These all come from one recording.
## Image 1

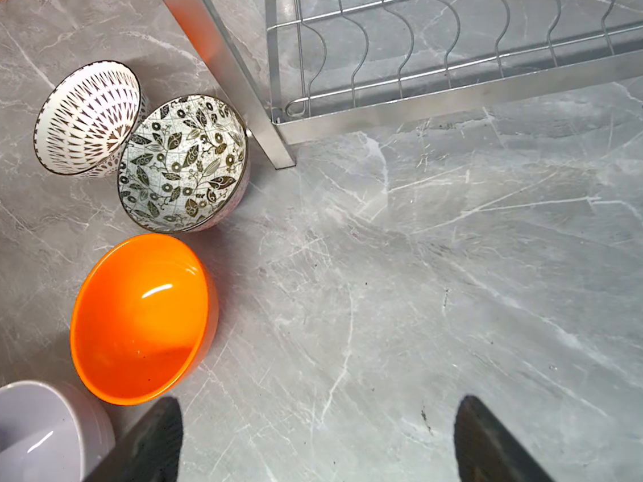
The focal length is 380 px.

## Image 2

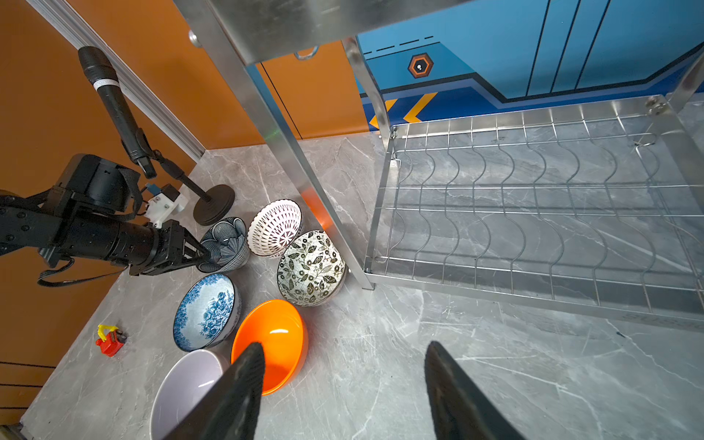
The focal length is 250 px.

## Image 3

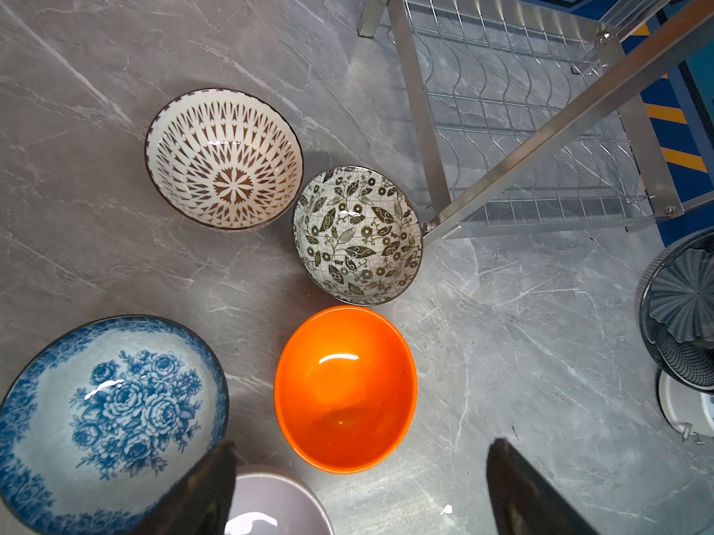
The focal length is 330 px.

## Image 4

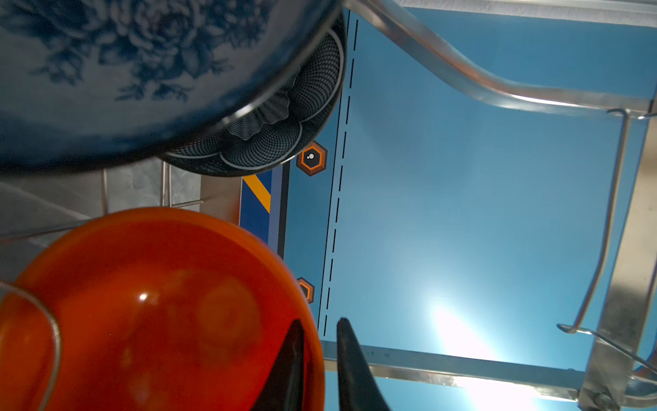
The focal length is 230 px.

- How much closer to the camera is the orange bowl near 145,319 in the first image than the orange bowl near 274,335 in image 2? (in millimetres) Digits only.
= 62
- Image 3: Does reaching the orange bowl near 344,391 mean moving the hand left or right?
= left
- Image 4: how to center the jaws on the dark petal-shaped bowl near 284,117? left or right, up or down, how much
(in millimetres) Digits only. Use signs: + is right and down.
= [-24, -67]
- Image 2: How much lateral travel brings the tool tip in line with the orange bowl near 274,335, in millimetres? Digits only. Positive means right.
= -109
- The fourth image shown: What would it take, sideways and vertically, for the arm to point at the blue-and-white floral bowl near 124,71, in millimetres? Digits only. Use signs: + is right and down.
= [-61, -89]
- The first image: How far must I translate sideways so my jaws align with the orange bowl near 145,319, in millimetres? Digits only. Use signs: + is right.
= -144
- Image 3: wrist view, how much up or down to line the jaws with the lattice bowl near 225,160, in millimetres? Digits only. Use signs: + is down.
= -39
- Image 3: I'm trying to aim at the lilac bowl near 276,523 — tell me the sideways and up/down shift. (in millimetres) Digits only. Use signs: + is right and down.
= [-69, +191]
